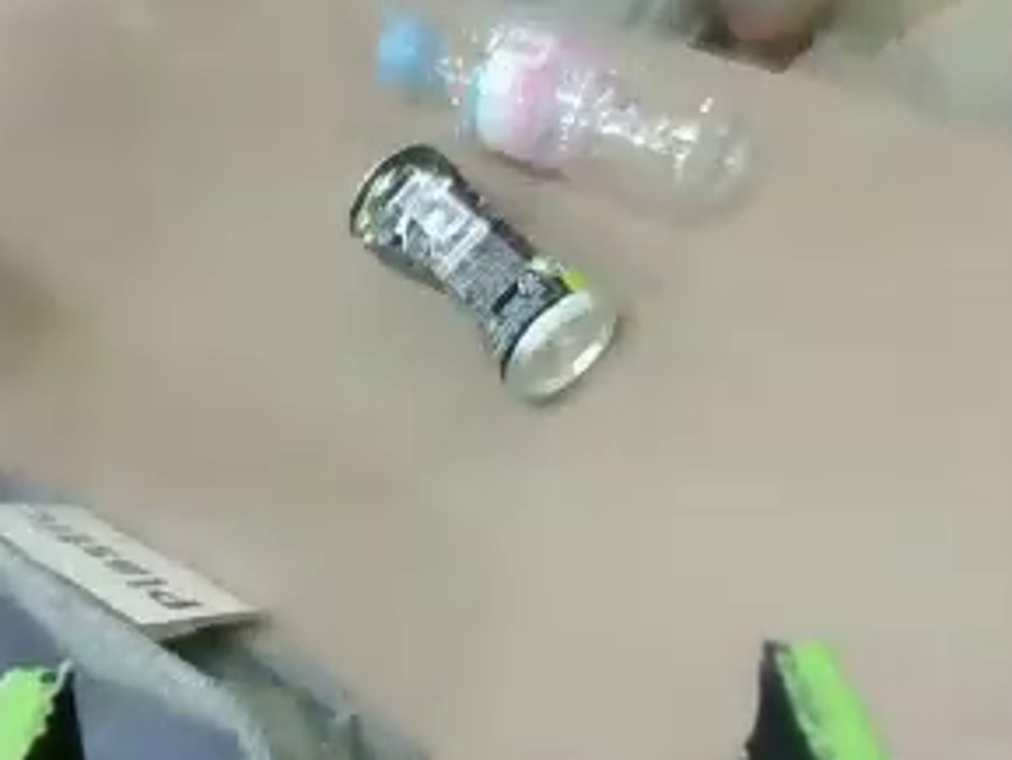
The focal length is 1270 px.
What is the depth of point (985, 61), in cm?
141.1
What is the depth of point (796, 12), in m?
0.729
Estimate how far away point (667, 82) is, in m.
0.475
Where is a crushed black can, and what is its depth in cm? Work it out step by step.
Position in the image: (418, 215)
Edges: (378, 168), (584, 369)
Apparent size = sqrt((584 - 378)^2 + (369 - 168)^2) = 288 px
Physical size: about 11.4 cm
Distance from the camera = focal length * physical size / apparent size = 1270 * 11.4 / 288 = 50.3 cm
